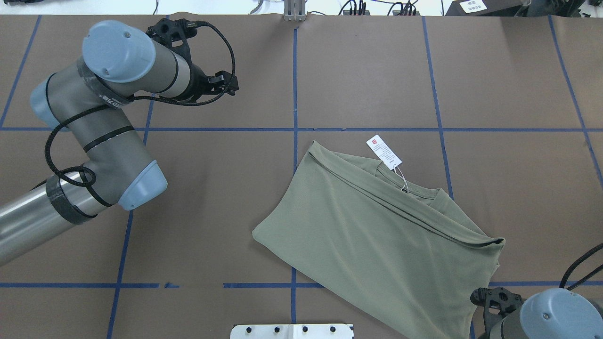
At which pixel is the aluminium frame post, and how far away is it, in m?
(294, 10), 0.994 m
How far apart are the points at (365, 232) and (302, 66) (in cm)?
51.5
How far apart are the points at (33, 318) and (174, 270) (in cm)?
31.0
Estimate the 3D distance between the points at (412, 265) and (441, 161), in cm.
28.4
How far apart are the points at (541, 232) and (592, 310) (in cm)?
45.7
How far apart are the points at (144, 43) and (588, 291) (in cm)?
103.3
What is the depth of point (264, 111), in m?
0.922
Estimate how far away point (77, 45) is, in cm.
98.5
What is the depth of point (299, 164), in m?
0.854
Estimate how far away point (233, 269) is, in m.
0.767
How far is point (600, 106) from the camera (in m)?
0.933
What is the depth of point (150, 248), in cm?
78.7
